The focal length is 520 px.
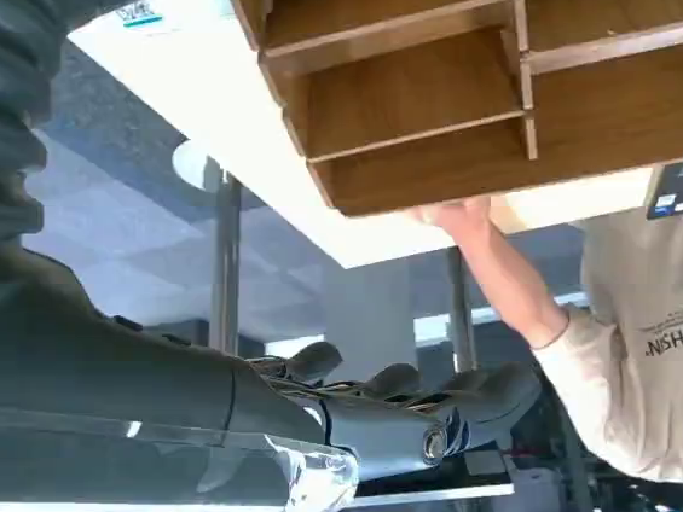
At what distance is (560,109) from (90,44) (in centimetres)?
25.8

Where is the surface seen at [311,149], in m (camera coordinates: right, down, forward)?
(-0.014, -0.052, 0.255)

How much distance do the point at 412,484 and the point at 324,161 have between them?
84.2 centimetres

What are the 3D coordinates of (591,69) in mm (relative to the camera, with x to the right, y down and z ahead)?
(126, -94, 249)

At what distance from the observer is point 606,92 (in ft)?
0.792

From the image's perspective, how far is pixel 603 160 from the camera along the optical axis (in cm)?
22.8

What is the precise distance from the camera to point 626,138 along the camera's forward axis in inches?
8.98

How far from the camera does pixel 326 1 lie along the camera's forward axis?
0.731 ft

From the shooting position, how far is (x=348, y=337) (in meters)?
1.169

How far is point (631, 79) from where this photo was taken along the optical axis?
239 millimetres

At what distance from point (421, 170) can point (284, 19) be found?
0.093 m

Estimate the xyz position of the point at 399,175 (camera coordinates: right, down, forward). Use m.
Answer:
(0.030, -0.041, 0.263)

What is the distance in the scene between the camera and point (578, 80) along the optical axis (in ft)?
0.819

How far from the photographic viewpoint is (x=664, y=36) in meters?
0.234

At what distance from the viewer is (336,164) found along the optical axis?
27.8 cm
